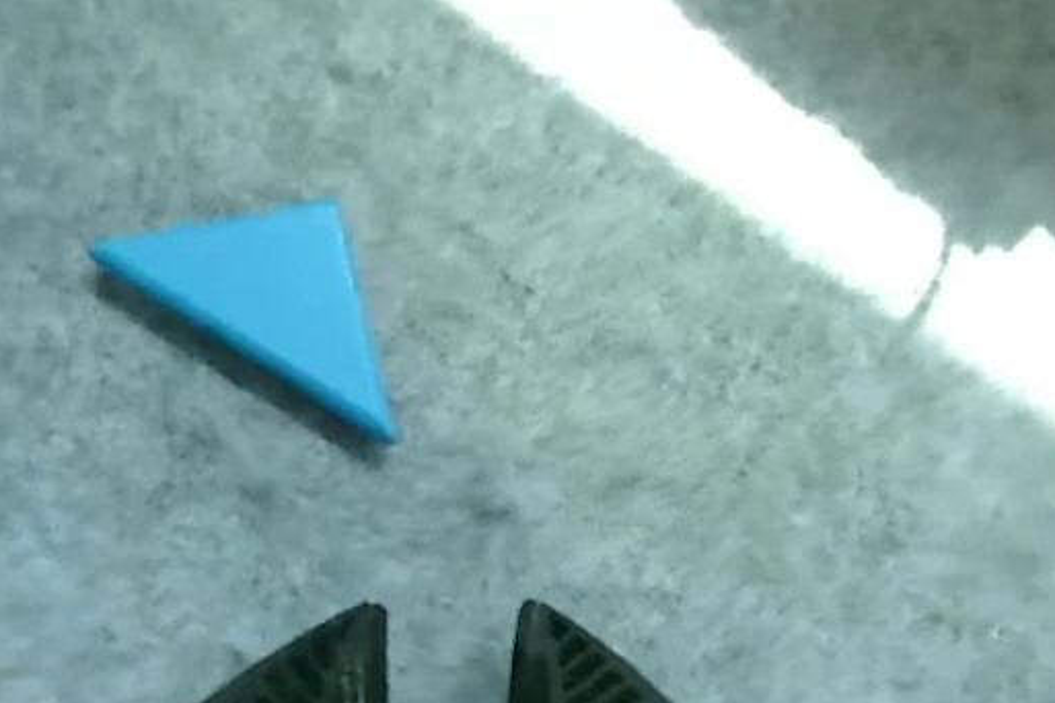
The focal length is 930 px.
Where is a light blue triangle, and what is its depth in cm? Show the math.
Position in the image: (262, 297)
Endpoints: (239, 350), (332, 202)
Apparent span = √((332 - 239)² + (350 - 202)²) = 175 px
Actual span ≈ 2.4 cm
Distance = focal length × actual span / apparent span = 930 × 2.4 / 175 = 12.8 cm
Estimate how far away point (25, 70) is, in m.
0.129
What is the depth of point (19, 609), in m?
0.122
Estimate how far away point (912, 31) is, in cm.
15.2
